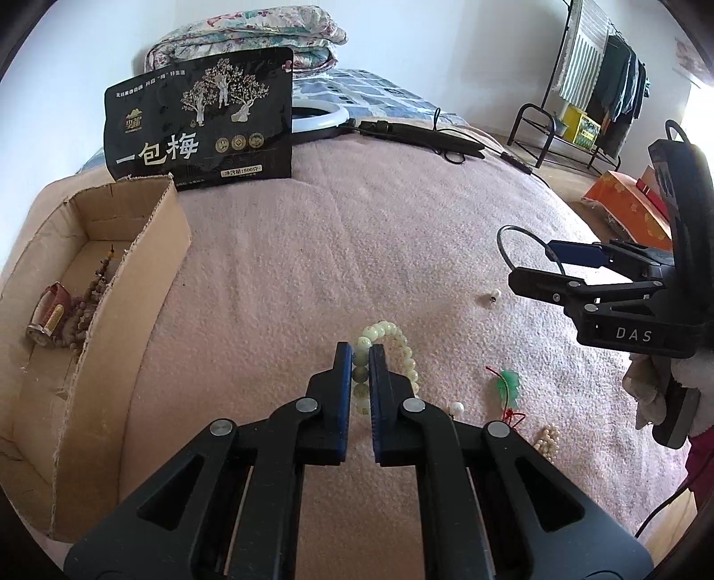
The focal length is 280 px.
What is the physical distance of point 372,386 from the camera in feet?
0.29

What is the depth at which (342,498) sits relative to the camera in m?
0.11

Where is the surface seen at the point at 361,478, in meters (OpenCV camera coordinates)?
(0.002, 0.102, 0.116)

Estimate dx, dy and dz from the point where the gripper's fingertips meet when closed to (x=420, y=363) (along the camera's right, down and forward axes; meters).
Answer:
(0.039, 0.016, 0.034)

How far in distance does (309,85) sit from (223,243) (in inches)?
31.36

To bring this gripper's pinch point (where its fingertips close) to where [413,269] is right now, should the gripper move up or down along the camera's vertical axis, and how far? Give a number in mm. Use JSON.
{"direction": "up", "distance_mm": 44}

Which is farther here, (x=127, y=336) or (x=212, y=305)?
(x=212, y=305)

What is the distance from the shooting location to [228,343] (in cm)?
15.6

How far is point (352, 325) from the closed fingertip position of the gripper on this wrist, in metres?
0.05

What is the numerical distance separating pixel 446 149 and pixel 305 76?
77.6 cm

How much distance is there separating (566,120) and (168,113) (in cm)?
227.8

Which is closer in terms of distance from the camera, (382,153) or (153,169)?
(153,169)

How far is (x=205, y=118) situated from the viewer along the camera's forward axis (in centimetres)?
22.1

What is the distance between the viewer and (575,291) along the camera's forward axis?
0.376ft

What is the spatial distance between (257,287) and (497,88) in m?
2.12

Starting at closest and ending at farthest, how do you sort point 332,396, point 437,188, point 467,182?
point 332,396 → point 437,188 → point 467,182

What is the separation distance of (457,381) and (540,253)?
0.636 feet

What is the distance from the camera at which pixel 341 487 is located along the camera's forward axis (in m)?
0.11

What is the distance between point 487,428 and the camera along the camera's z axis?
6.2cm

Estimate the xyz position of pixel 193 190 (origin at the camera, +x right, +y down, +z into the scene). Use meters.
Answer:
(-0.187, -0.104, 0.261)

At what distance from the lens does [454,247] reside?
0.784ft

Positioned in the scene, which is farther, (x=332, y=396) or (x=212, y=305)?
(x=212, y=305)

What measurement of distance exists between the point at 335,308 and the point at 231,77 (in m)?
0.26

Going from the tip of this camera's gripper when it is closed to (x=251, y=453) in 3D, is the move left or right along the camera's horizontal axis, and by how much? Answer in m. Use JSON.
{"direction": "left", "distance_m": 0.028}

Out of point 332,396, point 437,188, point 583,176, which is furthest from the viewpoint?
point 583,176

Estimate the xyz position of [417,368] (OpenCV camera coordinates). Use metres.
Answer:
(0.037, 0.054, 0.162)

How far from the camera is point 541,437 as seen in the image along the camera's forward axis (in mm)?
132
